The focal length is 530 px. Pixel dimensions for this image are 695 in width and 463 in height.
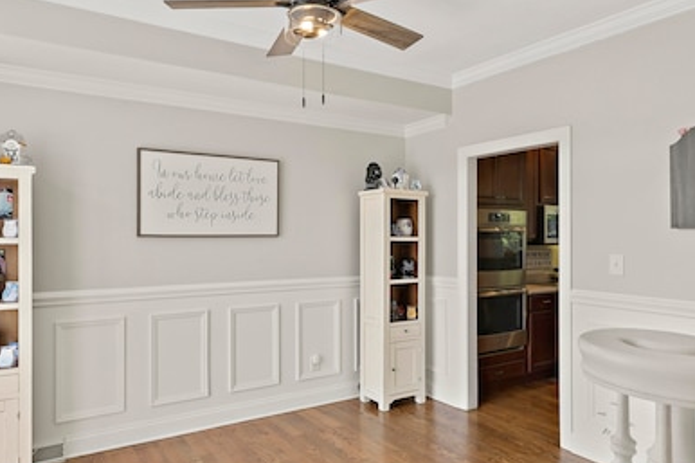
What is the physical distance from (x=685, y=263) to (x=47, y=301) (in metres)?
3.59

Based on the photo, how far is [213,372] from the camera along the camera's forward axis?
3733 mm

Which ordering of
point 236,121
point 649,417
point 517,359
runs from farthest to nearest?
point 517,359 → point 236,121 → point 649,417

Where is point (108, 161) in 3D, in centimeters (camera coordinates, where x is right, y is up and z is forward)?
(-153, 45, 337)

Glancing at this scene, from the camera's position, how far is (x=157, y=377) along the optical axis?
11.5 ft

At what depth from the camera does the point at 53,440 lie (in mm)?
3155

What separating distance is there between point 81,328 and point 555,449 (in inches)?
121

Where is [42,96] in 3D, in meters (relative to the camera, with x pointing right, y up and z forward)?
(-1.82, 0.80, 3.14)

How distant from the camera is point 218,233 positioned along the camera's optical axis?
377 cm

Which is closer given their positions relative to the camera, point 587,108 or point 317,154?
point 587,108

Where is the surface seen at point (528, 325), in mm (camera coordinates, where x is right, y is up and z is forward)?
(1643, -855, 4891)

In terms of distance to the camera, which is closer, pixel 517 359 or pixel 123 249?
pixel 123 249

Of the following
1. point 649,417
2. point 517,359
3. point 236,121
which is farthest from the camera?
point 517,359

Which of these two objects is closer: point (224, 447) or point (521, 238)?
point (224, 447)

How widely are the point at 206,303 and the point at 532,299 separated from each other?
9.67 ft

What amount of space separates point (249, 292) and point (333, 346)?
88 cm

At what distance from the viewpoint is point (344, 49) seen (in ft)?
11.7

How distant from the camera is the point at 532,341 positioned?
489cm

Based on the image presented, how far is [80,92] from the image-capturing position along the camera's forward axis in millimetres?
3255

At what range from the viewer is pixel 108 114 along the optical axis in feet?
11.0

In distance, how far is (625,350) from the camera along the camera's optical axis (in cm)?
67

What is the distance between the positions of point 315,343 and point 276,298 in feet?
1.68

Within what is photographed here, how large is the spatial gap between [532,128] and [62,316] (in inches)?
128
